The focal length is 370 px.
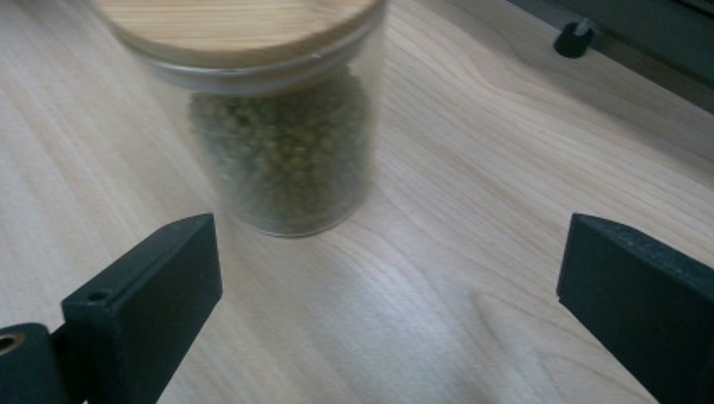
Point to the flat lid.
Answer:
(234, 26)

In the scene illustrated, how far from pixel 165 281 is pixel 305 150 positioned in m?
0.05

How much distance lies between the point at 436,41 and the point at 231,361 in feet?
0.62

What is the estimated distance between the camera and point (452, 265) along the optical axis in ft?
0.47

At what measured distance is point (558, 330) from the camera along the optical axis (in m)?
0.13

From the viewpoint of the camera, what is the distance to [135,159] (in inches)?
6.65

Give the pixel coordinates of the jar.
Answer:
[282, 127]

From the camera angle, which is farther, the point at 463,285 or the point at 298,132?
the point at 463,285

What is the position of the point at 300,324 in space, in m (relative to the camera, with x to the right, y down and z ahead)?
(-0.020, 0.044, 0.133)

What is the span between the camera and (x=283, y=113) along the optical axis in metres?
0.10

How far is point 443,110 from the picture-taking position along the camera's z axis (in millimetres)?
182

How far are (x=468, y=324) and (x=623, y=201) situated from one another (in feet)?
0.30

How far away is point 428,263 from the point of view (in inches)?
5.67

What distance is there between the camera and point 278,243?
14.8cm

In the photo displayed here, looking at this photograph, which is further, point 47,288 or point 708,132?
point 708,132

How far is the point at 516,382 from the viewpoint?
0.406 ft

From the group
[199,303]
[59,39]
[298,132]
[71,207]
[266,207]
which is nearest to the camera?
[199,303]

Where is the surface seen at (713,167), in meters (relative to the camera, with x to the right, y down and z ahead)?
(0.162, -0.016, 0.165)

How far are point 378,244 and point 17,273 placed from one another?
0.14m
